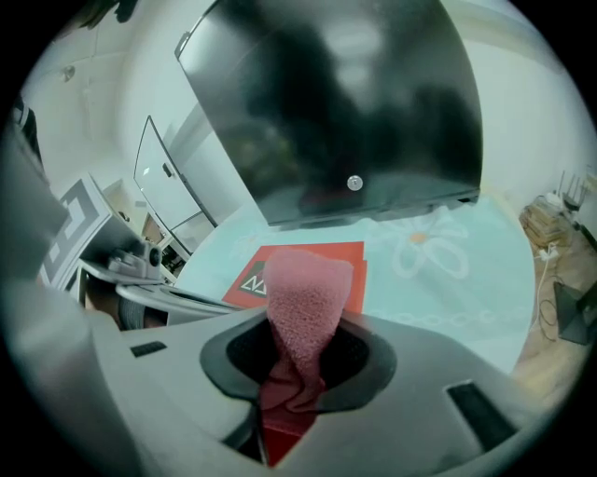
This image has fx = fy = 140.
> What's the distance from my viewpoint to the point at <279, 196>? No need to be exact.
around 25 centimeters
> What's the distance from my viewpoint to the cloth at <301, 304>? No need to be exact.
around 7 centimeters
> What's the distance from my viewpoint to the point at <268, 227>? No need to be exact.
around 38 centimeters
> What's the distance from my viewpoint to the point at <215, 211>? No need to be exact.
around 135 centimeters
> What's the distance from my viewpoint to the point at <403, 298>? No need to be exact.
around 11 centimeters
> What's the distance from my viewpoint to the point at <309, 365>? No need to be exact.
around 6 centimeters
